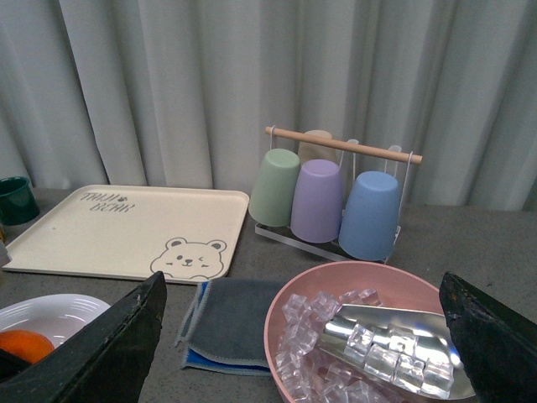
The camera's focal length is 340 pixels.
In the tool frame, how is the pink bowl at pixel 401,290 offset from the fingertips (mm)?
142 millimetres right, 203 millimetres down, 204 millimetres forward
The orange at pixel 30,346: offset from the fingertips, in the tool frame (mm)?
255 millimetres left, 228 millimetres down, 147 millimetres forward
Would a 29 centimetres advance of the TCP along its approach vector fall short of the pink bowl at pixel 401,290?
nope
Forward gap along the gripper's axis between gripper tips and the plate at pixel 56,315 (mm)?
215 millimetres
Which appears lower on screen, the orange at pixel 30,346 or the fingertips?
the orange at pixel 30,346
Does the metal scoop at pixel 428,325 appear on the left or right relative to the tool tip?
right
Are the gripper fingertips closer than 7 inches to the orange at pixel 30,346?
nope
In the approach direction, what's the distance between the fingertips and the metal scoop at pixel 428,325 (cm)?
13.6 centimetres
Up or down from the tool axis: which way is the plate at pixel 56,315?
down
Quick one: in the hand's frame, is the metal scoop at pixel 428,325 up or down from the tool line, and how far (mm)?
181 millimetres down
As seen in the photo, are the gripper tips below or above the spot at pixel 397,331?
above
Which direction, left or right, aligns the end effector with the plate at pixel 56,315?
left
